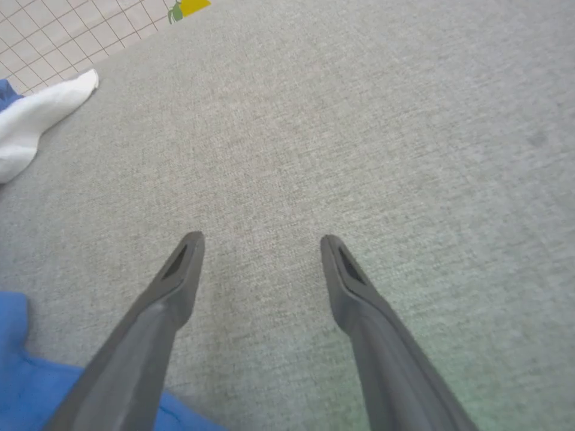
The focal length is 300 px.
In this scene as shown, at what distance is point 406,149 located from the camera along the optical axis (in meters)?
0.123

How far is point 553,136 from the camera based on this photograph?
112mm

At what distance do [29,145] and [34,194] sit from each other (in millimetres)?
55

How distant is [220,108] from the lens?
0.524 ft

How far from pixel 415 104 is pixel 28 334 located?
0.197 meters

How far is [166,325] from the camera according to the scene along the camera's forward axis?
0.227 feet

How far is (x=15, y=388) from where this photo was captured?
0.325ft

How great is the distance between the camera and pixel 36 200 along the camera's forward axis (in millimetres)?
161

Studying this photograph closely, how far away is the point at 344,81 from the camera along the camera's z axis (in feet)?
0.484

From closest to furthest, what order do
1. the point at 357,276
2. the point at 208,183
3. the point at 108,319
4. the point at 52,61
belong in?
1. the point at 357,276
2. the point at 108,319
3. the point at 208,183
4. the point at 52,61

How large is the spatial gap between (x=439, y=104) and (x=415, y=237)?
63 mm

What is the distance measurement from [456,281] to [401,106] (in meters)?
0.078

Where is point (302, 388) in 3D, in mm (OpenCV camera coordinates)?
(5, 52, 90)

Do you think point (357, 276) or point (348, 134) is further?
point (348, 134)

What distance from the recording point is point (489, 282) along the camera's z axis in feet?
0.305

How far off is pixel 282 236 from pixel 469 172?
70 millimetres

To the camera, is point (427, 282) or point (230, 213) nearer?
point (427, 282)

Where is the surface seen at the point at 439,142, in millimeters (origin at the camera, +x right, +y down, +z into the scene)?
(59, -29, 121)

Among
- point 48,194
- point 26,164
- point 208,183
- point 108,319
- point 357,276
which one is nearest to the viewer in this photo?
point 357,276

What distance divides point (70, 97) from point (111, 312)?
18.3 centimetres

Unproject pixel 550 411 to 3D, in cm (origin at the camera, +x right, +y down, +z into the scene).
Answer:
(6.6, 5.0, 7.9)

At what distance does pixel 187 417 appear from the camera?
0.090 metres
